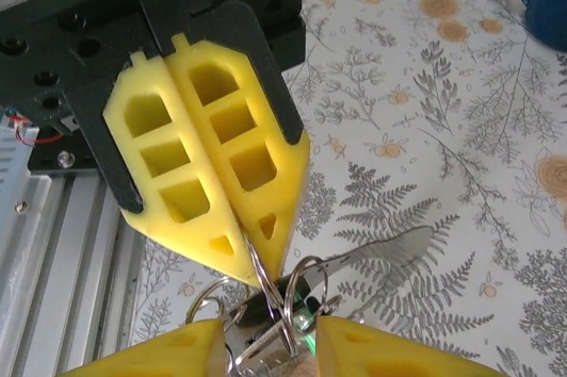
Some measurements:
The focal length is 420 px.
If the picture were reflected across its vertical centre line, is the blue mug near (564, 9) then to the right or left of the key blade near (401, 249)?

Left

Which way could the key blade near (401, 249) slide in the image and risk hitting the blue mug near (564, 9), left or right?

Right

